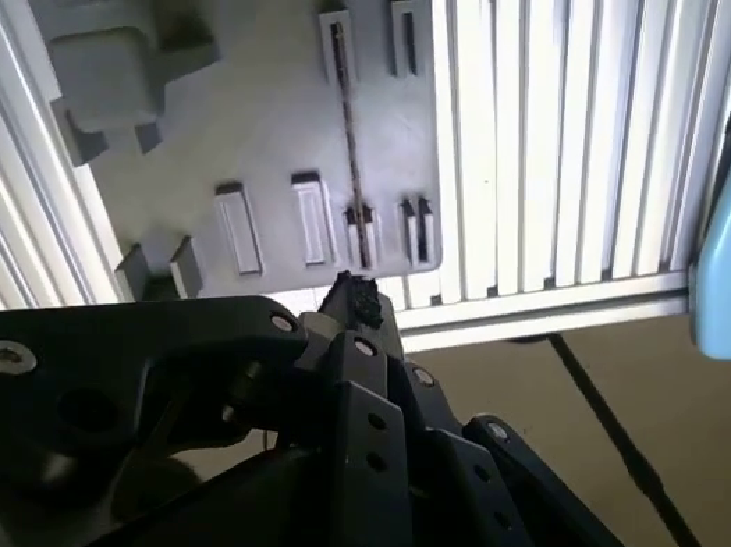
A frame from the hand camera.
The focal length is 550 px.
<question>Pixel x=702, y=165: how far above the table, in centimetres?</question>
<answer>0.0</answer>
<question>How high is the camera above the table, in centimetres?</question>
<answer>34.0</answer>
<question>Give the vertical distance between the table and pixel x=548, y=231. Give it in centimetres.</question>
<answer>0.0</answer>
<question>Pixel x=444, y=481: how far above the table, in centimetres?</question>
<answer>27.6</answer>
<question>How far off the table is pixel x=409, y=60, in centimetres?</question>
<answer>2.0</answer>
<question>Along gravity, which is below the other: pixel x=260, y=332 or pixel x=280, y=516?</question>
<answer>pixel x=260, y=332</answer>
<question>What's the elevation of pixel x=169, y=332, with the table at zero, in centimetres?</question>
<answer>26.2</answer>
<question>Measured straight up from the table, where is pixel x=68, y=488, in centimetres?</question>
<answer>29.4</answer>
